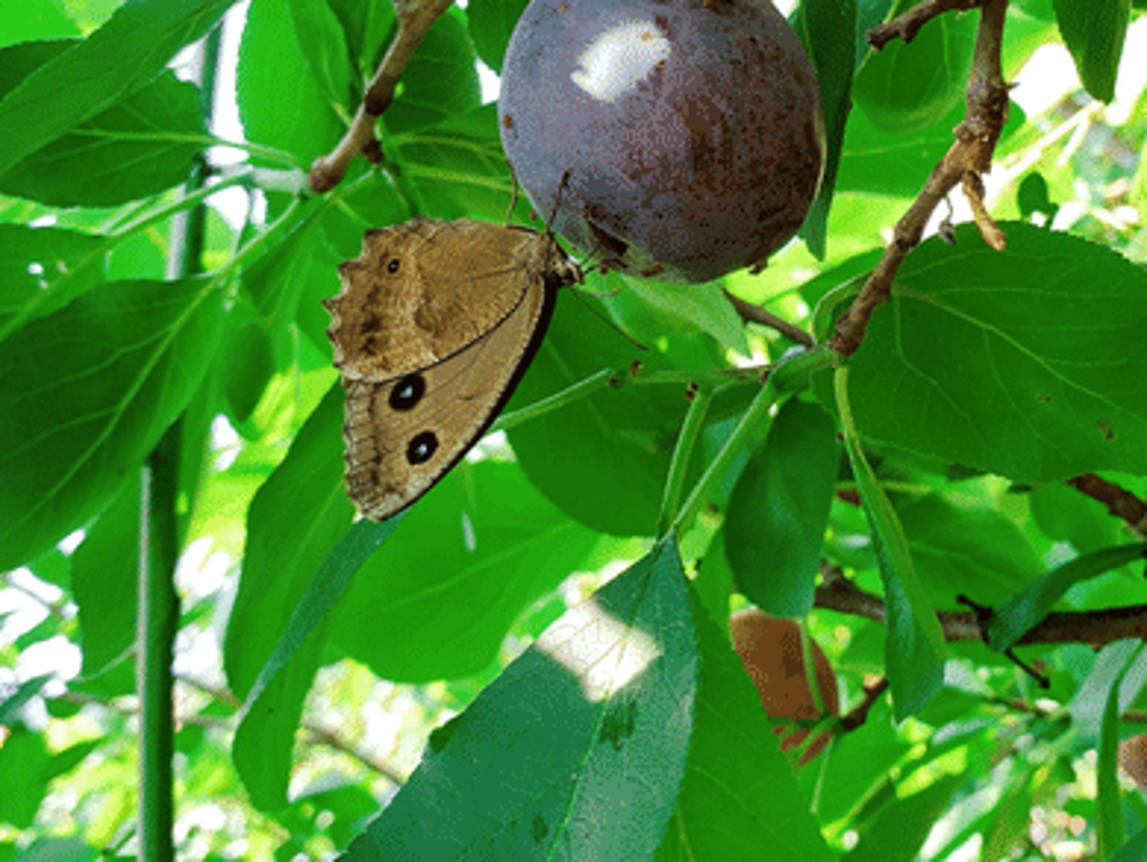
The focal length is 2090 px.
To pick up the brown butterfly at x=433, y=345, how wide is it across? around 0.028m
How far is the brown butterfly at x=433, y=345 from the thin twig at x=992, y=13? around 0.092m
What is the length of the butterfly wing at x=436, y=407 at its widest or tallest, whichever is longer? around 0.038m
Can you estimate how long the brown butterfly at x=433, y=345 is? around 0.044m
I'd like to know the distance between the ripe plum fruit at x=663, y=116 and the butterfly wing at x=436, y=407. around 0.051m
